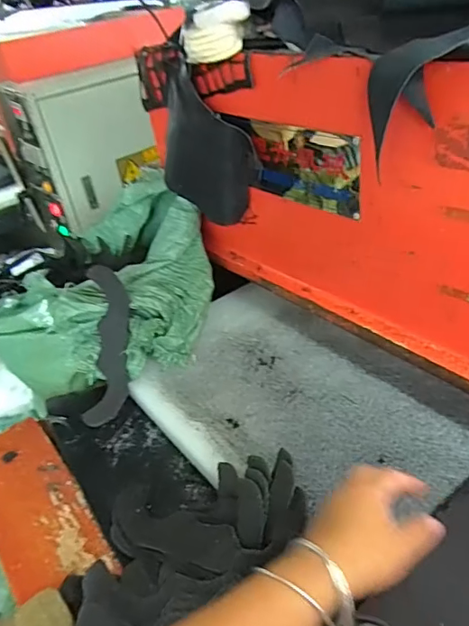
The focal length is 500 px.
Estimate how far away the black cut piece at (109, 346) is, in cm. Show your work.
Edge pixels: (103, 265), (98, 427)
Real span ≈ 24.4 cm
Apparent span = √((103 - 98)² + (427 - 265)²) = 162 px
Depth = focal length × real span / apparent span = 500 × 24.4 / 162 = 75.3 cm
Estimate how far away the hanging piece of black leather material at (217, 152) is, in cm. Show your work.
Edge pixels: (179, 59), (231, 225)
Real span ≈ 27.1 cm
Apparent span = √((231 - 179)² + (225 - 59)²) = 174 px
Depth = focal length × real span / apparent span = 500 × 27.1 / 174 = 77.9 cm
